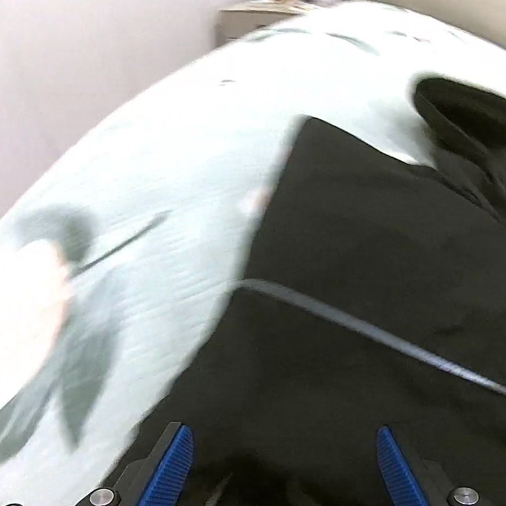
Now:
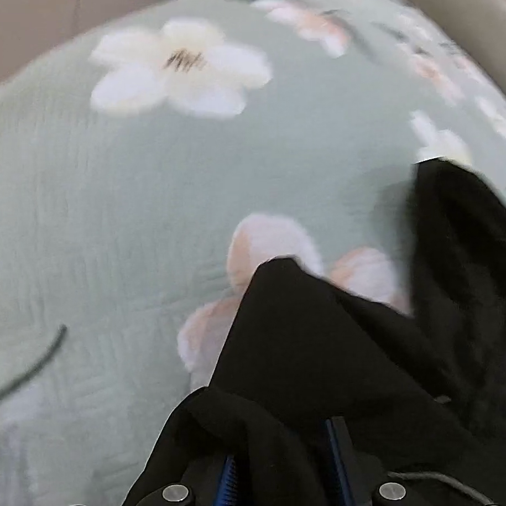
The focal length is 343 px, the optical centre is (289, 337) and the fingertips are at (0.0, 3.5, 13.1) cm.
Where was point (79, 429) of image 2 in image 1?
[164, 262]
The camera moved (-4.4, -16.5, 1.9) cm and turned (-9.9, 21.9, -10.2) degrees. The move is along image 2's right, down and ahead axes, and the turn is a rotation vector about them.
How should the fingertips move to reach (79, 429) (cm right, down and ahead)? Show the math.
In image 1: (164, 262)
Lens distortion: too large to triangulate
Estimated depth ≈ 15.6 cm
Right of the camera ≈ -11.4 cm
Down from the camera ≈ 5.0 cm
From the fingertips = (right, down, depth) - fingertips = (-11.4, 5.0, 15.6) - (0.0, 3.5, 13.1) = (-11.4, 1.5, 2.5) cm
If I closed now, would that point be between the fingertips? no
